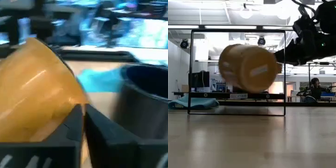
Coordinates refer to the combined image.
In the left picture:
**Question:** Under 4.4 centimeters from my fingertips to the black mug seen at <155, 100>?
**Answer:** no

